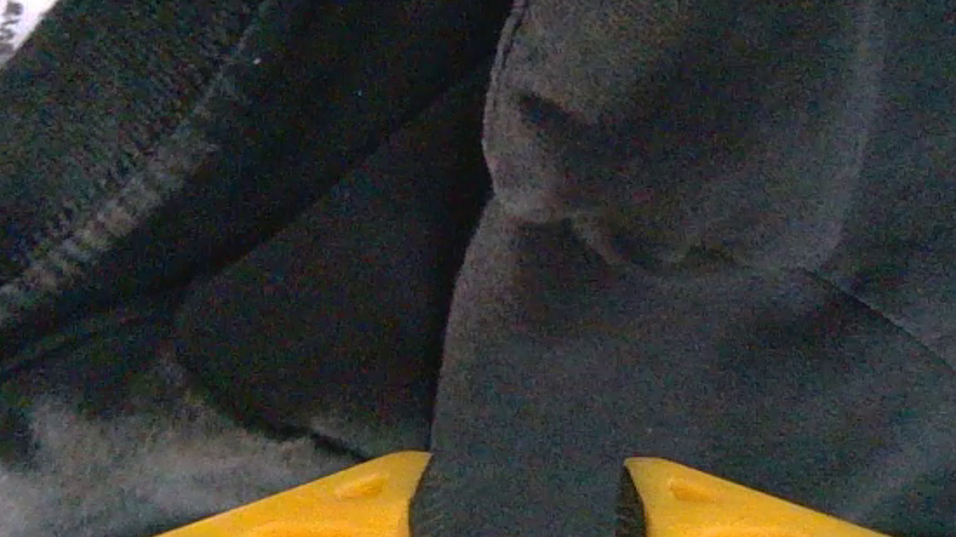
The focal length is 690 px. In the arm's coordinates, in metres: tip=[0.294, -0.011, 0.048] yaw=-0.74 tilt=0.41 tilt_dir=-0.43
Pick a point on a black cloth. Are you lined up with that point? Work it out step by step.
Black cloth: pixel (769, 242)
Spot straight below the gripper: (470, 393)
Gap right in the picture ≈ 0.049 m
Gap up in the picture ≈ 0.025 m
Picture right, in the arm's axes = (cos(yaw), sin(yaw)) = (cos(-0.74), sin(-0.74)) = (0.738, -0.674)
Picture up, in the arm's axes = (-sin(yaw), cos(yaw)) = (0.674, 0.738)
Move = gap right × picture right + gap up × picture up = 0.049 × (0.738, -0.674) + 0.025 × (0.674, 0.738) = (0.053, -0.015) m
Target = tip + move = (0.294, -0.011) + (0.053, -0.015) = (0.347, -0.026) m
Distance to move = √(0.053² + (-0.015)²) = 0.055 m
Lined up (within 0.02 m)? 0.055 ≥ 0.02, so no
